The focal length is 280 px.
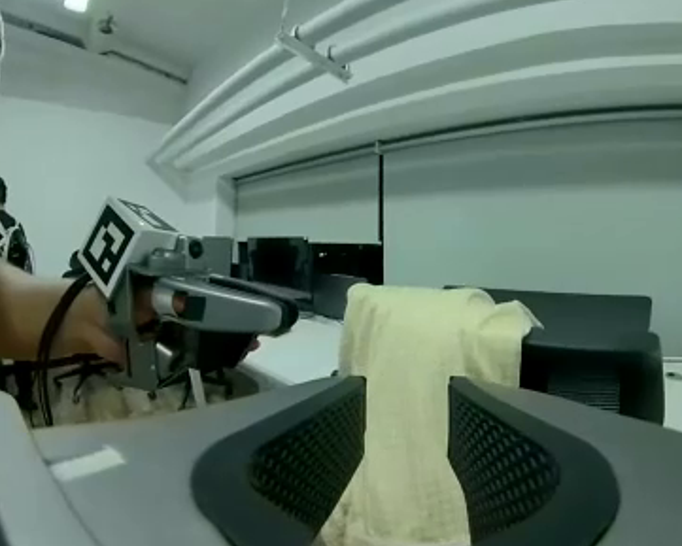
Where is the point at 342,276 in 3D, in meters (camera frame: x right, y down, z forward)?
(0.009, 0.021, 1.527)

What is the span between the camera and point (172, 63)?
9.163ft

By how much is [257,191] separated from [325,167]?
869mm

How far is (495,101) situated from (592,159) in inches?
19.94

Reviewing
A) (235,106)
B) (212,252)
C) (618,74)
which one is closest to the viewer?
(618,74)

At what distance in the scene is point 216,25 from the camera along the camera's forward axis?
2179 mm

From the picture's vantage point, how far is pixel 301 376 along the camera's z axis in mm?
956

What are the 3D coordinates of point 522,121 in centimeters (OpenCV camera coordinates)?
(81.7, -70.2, 103.1)

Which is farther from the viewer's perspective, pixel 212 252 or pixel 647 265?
pixel 212 252

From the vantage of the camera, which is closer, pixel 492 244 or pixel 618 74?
pixel 618 74

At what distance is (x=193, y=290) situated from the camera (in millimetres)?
219

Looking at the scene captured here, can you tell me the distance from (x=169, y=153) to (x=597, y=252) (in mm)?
3410

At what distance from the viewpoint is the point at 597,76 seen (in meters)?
0.65

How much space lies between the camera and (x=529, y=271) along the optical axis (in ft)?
3.68

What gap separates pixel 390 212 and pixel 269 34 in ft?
5.85

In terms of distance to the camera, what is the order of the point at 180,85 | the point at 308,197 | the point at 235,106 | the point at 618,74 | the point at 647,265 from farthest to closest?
the point at 180,85
the point at 308,197
the point at 235,106
the point at 647,265
the point at 618,74

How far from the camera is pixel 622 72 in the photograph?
581mm

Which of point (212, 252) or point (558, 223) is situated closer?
point (558, 223)

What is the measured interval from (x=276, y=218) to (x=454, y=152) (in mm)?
1534

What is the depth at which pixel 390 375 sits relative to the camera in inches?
7.23

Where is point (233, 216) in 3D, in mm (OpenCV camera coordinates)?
(-1074, -539, 2800)

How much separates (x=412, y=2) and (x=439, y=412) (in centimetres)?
175.5

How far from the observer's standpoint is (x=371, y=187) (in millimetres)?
1692
